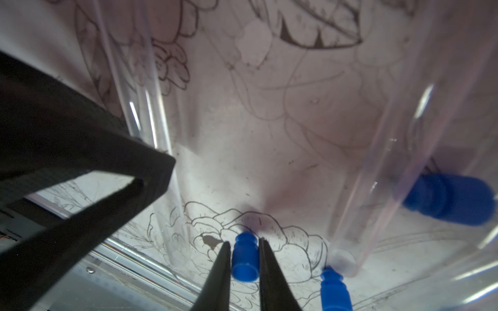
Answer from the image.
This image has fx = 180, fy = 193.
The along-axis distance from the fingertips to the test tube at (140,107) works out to 1.5 cm.
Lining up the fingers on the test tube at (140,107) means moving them 4.7 cm to the left and 7.0 cm up.
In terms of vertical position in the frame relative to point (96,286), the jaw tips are further up.
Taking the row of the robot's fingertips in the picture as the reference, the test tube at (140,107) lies above it.
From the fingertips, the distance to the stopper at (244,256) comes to 0.6 cm.
